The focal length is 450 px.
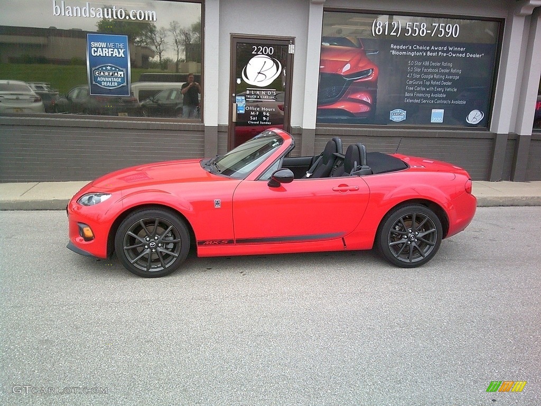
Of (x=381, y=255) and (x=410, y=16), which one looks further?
(x=410, y=16)

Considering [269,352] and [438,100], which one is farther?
[438,100]

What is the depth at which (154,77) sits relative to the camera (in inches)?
340

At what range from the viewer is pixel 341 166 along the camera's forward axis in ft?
17.5

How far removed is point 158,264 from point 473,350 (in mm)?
2945

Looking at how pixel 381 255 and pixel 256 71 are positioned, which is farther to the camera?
pixel 256 71

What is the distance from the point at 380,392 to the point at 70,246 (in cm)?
332

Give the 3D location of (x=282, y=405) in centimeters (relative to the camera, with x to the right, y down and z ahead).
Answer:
(8, 124, 276)

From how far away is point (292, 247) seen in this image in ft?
15.6

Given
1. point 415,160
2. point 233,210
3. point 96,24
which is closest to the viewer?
point 233,210

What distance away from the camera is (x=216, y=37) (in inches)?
328

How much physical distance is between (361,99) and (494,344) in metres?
6.70

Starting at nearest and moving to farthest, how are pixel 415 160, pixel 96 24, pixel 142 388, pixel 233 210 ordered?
pixel 142 388, pixel 233 210, pixel 415 160, pixel 96 24

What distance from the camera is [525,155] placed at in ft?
31.0

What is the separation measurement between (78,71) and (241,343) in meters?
6.96

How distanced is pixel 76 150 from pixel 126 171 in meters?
3.77

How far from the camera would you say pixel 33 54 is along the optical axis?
324 inches

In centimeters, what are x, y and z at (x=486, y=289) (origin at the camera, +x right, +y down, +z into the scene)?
(216, 87, 449)

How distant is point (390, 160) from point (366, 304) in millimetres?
1970

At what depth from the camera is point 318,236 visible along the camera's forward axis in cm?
476

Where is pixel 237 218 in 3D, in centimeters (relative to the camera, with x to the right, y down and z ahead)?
(-33, 16, 452)

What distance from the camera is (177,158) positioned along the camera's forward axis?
28.8ft

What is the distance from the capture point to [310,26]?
8.56m
